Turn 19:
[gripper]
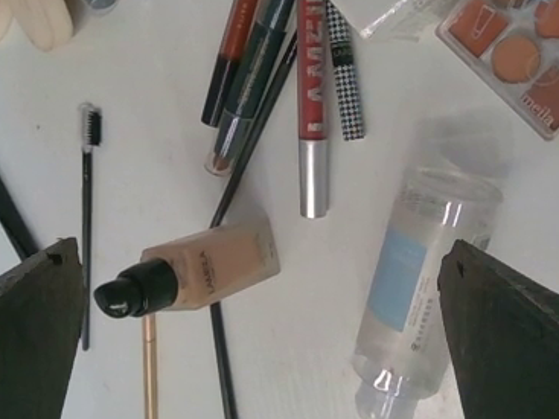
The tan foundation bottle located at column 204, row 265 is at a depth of 31.1 centimeters.
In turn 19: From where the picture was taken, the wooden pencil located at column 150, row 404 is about 44.1 centimeters away.
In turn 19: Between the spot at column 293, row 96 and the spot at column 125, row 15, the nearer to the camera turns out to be the spot at column 293, row 96.
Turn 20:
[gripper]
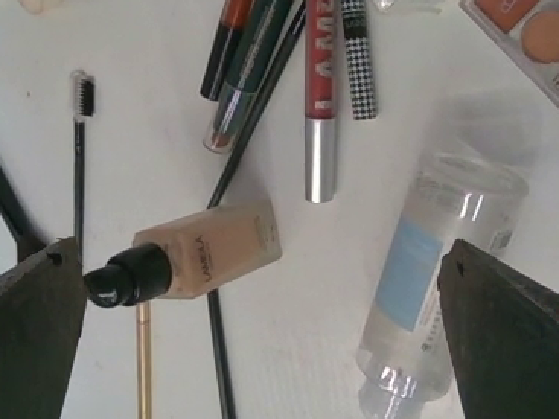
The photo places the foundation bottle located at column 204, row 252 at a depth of 29.1 centimeters.
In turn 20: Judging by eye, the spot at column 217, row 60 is 31.5 centimeters from the camera.
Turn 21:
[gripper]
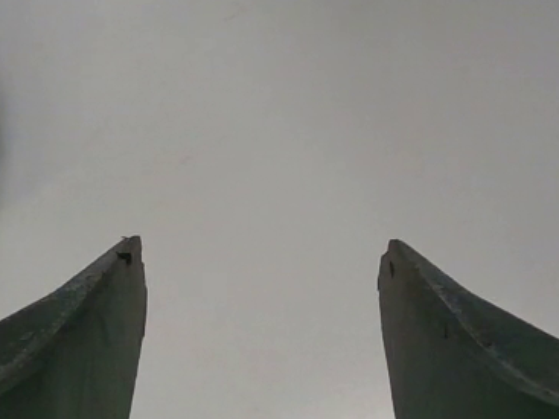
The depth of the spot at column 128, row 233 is 31.9 centimeters.
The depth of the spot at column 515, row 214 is 24.2 centimeters.
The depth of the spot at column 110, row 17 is 30.1 centimeters.
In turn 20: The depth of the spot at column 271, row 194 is 32.8 centimeters.
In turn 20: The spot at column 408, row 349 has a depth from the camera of 25.5 centimeters.
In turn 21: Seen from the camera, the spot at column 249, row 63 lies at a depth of 27.6 centimeters.
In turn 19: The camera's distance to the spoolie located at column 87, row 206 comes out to 44.2 centimeters.
